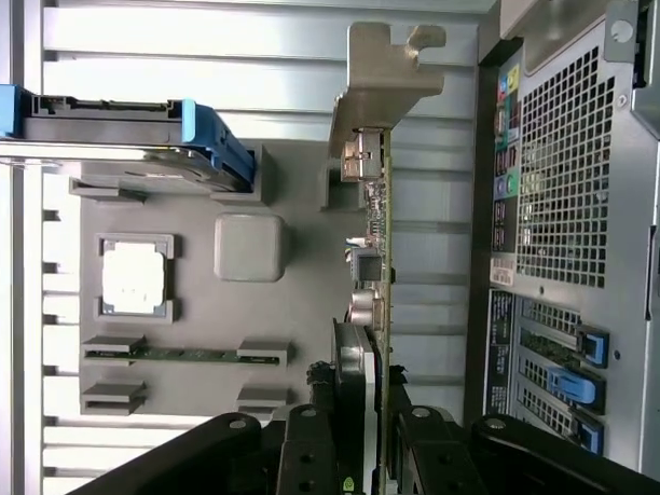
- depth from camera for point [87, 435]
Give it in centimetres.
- 32.9 centimetres.
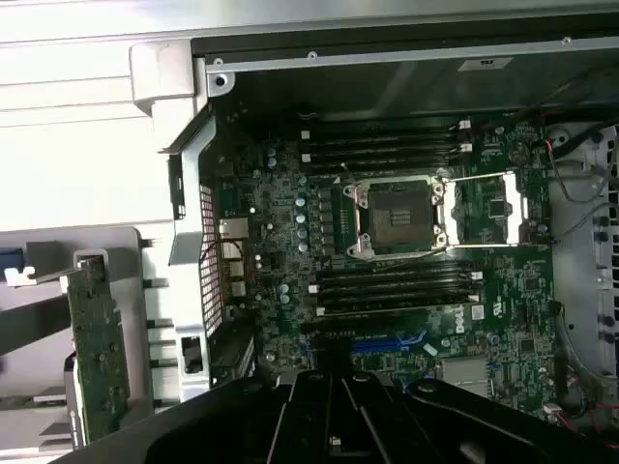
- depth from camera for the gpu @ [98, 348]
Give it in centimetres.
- 31.2 centimetres.
